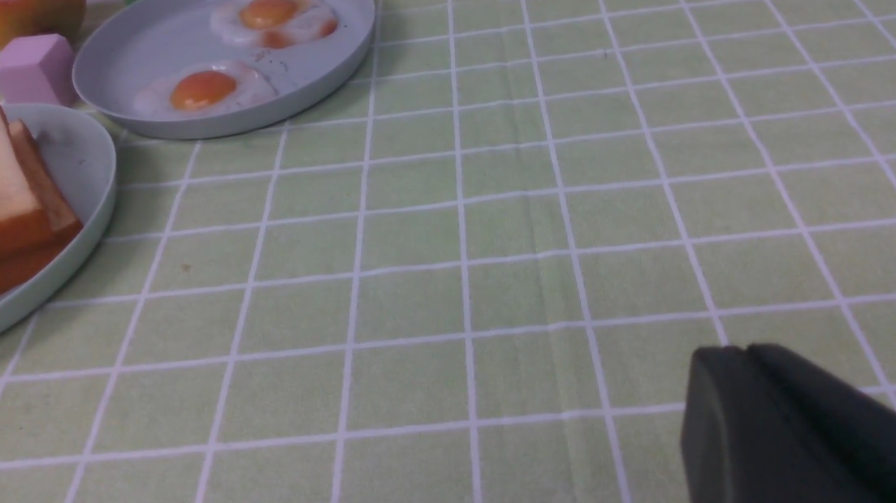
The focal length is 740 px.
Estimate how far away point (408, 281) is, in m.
0.32
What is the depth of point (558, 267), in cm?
31.3
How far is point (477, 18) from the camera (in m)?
0.48
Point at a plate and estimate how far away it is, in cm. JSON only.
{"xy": [154, 39], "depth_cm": 50.0}
